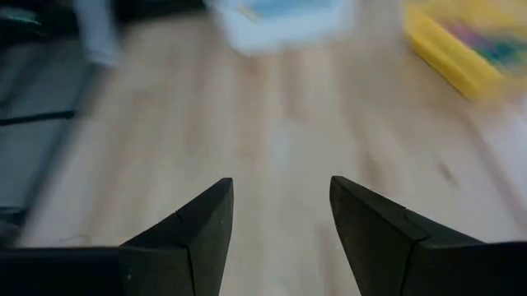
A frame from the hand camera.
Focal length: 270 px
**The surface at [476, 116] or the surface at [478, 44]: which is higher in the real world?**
the surface at [478, 44]

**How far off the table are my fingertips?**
about 0.145 m

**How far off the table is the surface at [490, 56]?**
about 0.040 m

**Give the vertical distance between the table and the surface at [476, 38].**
about 0.035 m

